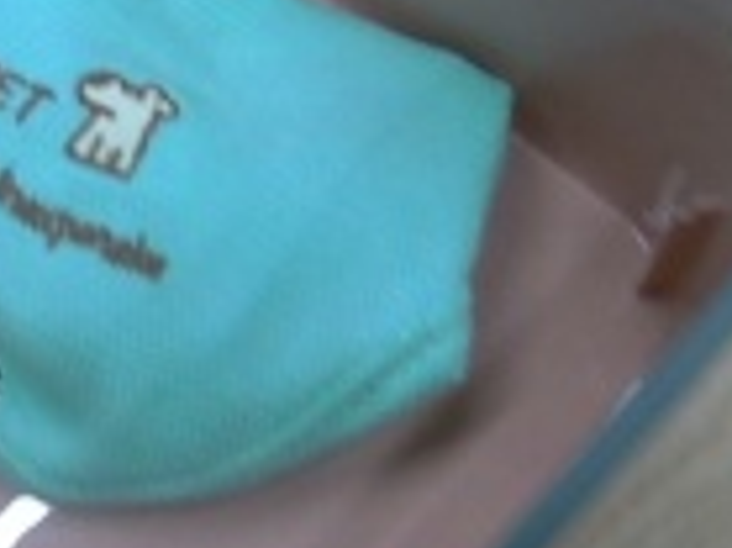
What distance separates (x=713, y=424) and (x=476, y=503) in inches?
1.97

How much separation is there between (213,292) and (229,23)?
2.67 inches

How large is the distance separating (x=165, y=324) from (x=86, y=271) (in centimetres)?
2.0

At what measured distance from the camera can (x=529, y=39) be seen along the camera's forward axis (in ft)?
0.758

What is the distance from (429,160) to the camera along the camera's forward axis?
0.235 m

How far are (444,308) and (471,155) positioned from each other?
0.117 ft

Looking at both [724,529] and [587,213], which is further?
[587,213]

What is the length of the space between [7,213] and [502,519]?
11.7 cm

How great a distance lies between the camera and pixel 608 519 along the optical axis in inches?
8.85

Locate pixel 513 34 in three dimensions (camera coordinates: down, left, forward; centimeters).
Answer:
(-4.9, -3.0, 23.4)

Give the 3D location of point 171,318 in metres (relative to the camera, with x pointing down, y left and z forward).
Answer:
(0.009, 0.038, 0.223)

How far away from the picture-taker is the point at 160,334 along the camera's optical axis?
22.2 cm

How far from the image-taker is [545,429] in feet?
0.761

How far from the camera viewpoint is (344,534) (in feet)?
0.740

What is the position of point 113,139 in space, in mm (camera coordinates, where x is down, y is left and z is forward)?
(-28, 53, 236)

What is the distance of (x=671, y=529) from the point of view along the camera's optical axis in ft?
0.734

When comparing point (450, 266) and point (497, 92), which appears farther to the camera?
point (497, 92)

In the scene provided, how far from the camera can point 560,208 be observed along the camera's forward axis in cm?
25.1

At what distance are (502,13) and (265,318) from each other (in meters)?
0.079

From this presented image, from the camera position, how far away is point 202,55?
0.819 ft

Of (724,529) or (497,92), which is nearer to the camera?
(724,529)
